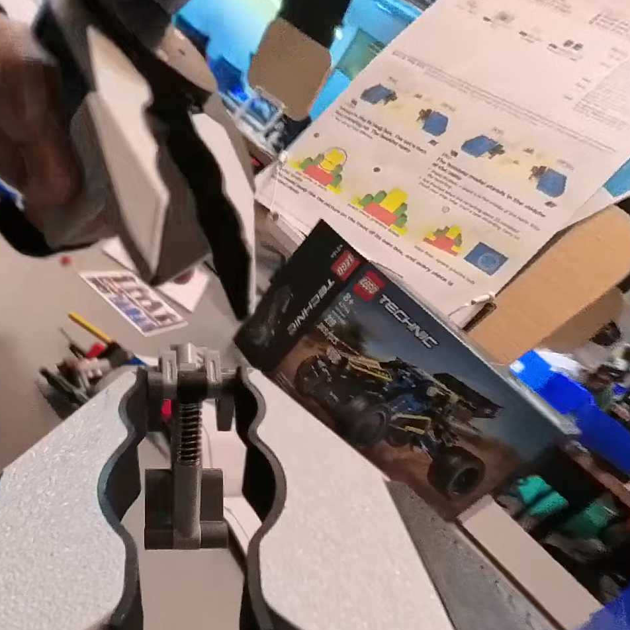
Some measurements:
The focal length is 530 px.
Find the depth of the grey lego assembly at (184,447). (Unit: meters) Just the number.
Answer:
0.136
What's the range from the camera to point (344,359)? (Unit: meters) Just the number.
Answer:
0.460
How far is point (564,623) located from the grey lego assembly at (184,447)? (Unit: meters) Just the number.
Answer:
0.529
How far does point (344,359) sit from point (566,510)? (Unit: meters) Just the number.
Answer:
1.589
